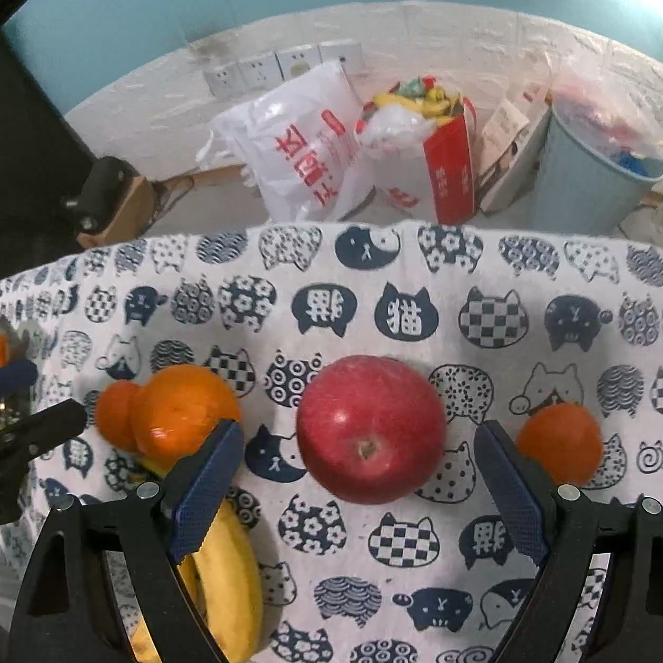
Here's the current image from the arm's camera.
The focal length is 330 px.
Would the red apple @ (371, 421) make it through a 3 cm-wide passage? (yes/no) no
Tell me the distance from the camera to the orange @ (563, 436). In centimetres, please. 12.7 cm
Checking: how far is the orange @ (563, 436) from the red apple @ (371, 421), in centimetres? 9.2 cm
